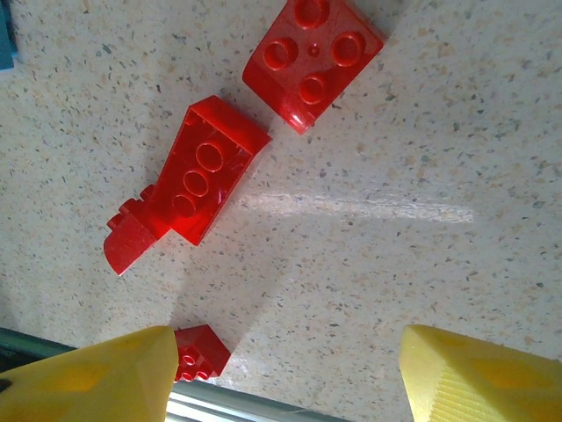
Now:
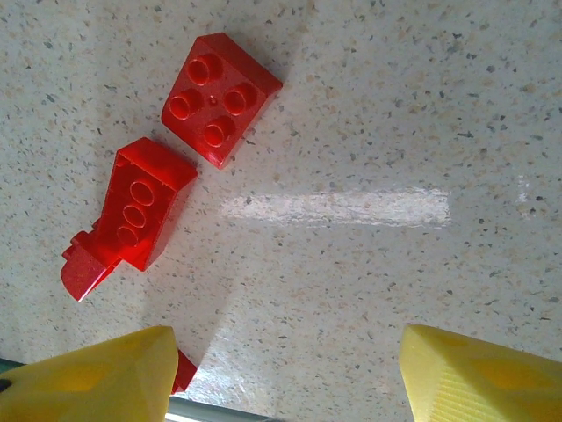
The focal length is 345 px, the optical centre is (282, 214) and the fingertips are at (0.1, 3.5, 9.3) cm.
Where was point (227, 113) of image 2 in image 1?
[330, 64]
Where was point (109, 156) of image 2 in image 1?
[166, 117]
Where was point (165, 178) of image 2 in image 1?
[240, 140]
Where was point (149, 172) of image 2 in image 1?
[223, 132]
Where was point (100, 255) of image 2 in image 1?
[151, 225]
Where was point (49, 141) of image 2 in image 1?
[99, 99]
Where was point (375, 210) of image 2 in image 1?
[470, 189]
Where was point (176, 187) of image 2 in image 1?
[253, 151]
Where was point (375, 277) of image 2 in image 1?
[454, 264]
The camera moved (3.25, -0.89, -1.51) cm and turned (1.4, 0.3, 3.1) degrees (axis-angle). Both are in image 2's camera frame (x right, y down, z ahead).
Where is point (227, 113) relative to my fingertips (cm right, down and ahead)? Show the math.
Same point in image 1: (330, 64)
Lens distortion: small
Corrected for the turn = (330, 64) rotated by (-1.4, -0.3, -3.1) degrees = (320, 72)
Parallax in x = 320 − 227 = 93 px
Pixels from centre = 320 − 282 = 38 px
Depth = (focal length × move right − pixels from centre × move ahead) / parallax = (345 × 3.25 − 38 × (-1.51)) / 93 = (1121.25 − (-57.38)) / 93 = 1178.63 / 93 = 12.7 cm
Right of the camera = (x − centre x) × depth / focal length = (227 − 282) × 12.7 / 345 = -2.0 cm
Down from the camera = (y − centre y) × depth / focal length = (113 − 214) × 12.7 / 345 = -3.7 cm
Offset = (right, down, depth) − fingertips = (-2.0, -3.7, 12.7) − (0.1, 3.5, 9.3) = (-2.1, -7.2, 3.4) cm
Would the fingertips close on that exact spot? no
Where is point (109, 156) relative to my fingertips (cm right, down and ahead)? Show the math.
Same point in image 1: (166, 117)
Lens distortion: small
Corrected for the turn = (166, 117) rotated by (-1.4, -0.3, -3.1) degrees = (160, 132)
Parallax in x = 160 − 109 = 51 px
Pixels from centre = 160 − 282 = -122 px
Depth = (focal length × move right − pixels from centre × move ahead) / parallax = (345 × 3.25 − (-122) × (-1.51)) / 51 = (1121.25 − 184.22) / 51 = 937.03 / 51 = 18.4 cm
Right of the camera = (x − centre x) × depth / focal length = (109 − 282) × 18.4 / 345 = -9.2 cm
Down from the camera = (y − centre y) × depth / focal length = (156 − 214) × 18.4 / 345 = -3.1 cm
Offset = (right, down, depth) − fingertips = (-9.2, -3.1, 18.4) − (0.1, 3.5, 9.3) = (-9.3, -6.6, 9.1) cm
Would the fingertips close on that exact spot? no
